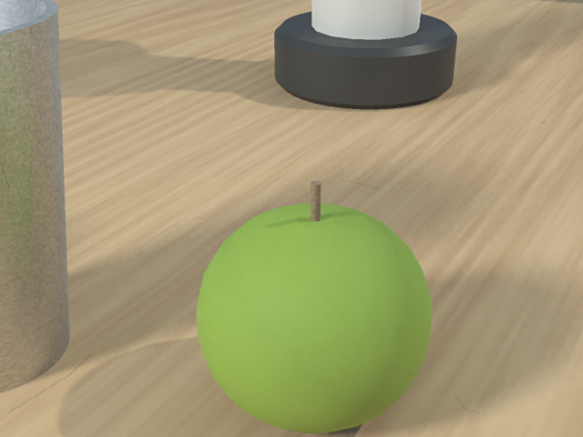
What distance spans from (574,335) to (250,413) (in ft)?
0.37

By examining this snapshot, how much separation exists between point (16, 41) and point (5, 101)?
0.01 metres

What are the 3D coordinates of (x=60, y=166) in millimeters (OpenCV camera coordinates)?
(-64, -15, 214)

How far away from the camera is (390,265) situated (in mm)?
186

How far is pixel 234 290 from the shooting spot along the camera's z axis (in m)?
0.18

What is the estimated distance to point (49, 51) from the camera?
19.4 centimetres

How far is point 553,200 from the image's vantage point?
333 millimetres

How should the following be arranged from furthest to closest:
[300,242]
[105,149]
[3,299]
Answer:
1. [105,149]
2. [3,299]
3. [300,242]

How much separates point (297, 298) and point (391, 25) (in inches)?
11.59

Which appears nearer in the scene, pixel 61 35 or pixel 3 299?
pixel 3 299

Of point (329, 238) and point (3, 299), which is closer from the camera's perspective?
point (329, 238)

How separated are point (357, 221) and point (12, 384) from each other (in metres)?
0.11

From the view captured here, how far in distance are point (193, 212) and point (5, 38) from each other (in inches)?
6.02

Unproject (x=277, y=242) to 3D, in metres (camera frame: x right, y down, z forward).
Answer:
(-0.003, 0.006, 0.186)

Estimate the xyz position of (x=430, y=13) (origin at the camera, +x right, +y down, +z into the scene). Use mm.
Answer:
(117, -173, 653)

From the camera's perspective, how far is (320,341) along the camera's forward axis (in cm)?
17.6

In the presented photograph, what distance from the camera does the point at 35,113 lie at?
0.19 metres

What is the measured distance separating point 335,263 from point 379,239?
0.053ft

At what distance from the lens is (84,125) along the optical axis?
0.41 m

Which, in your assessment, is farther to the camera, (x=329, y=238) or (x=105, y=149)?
(x=105, y=149)

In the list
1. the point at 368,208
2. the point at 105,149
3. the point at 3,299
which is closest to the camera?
the point at 3,299

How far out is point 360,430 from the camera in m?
0.21

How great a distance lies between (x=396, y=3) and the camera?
0.43m
